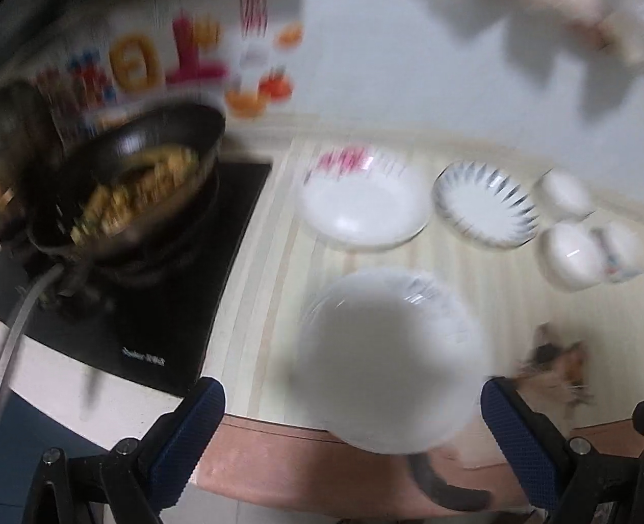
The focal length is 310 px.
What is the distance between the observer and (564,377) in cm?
30.6

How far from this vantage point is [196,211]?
0.405 metres

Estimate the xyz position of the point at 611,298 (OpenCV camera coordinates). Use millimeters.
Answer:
(505, 54, 381)

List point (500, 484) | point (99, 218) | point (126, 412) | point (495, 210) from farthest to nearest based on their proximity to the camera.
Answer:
point (495, 210)
point (99, 218)
point (126, 412)
point (500, 484)

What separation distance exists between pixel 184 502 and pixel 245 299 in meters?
0.972

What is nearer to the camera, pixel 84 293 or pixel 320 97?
pixel 84 293

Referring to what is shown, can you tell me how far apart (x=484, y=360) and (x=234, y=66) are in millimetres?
593

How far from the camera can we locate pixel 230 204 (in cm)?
48.7

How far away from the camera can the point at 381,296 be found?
0.393 metres

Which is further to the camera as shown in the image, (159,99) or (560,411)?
(159,99)

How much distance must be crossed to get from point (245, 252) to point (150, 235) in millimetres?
137

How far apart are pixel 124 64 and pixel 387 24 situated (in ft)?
1.619

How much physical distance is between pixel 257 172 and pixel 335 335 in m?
0.321

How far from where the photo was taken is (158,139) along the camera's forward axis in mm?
462

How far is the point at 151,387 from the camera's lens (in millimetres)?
327

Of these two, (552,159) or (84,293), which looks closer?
(84,293)

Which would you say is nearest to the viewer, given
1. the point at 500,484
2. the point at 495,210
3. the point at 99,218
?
the point at 500,484

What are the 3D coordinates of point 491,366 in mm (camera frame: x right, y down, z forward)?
(207, 127, 334)

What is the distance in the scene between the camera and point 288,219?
1.539ft

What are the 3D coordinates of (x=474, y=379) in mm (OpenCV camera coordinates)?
(170, 131, 309)

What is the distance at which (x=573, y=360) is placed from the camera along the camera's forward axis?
1.065 feet

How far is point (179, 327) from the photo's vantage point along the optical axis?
371mm

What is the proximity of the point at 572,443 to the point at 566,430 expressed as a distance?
1.201 feet
